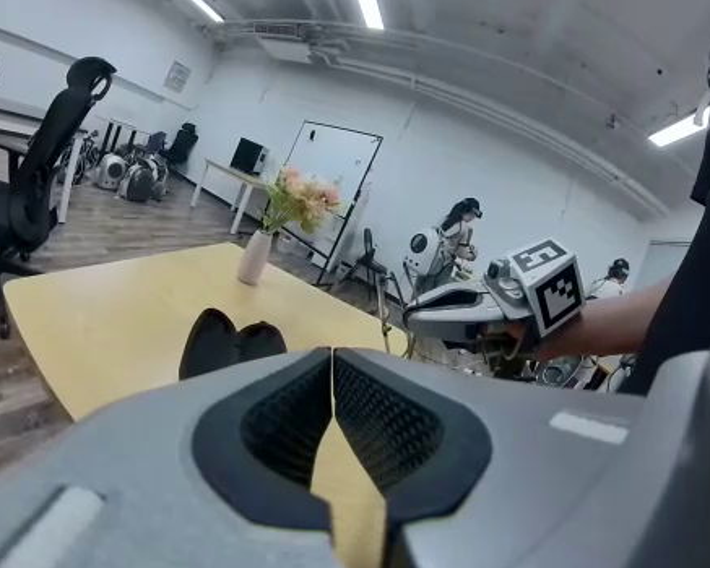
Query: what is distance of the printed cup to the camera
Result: not in this picture
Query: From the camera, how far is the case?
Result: 0.34 m
